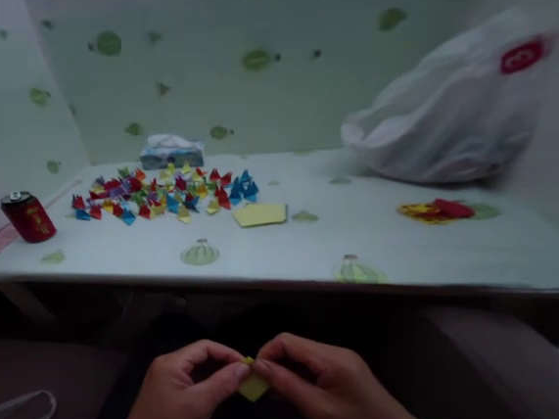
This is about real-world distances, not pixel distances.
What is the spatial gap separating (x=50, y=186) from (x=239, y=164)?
1.637 feet

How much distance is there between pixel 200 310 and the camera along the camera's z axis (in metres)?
1.030

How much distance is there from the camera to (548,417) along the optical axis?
33.7cm

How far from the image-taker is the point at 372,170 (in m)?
0.774

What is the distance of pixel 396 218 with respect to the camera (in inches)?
23.67

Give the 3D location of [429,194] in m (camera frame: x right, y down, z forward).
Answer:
(0.246, -0.027, 0.685)

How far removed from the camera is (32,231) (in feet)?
1.452

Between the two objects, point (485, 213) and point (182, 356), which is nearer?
point (182, 356)

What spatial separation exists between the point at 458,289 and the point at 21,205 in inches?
25.73

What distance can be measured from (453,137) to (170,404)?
705mm

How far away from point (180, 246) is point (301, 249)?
0.188 meters

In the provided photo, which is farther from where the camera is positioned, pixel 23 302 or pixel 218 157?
pixel 218 157

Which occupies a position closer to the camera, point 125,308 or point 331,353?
point 331,353

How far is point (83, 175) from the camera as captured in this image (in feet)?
2.570

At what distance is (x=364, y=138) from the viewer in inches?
28.86

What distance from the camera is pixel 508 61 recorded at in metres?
0.679

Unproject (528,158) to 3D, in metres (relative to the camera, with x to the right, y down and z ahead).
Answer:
(0.368, -0.098, 0.679)

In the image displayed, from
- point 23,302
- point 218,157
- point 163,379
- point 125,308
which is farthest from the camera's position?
point 125,308

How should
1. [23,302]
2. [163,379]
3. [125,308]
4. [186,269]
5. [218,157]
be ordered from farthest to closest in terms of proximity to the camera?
[125,308] → [218,157] → [23,302] → [186,269] → [163,379]

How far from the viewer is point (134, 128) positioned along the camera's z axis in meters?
0.836

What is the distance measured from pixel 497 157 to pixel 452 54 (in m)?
0.248

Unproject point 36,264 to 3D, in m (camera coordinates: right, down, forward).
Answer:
(-0.395, 0.116, 0.402)

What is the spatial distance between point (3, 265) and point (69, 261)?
12.5cm
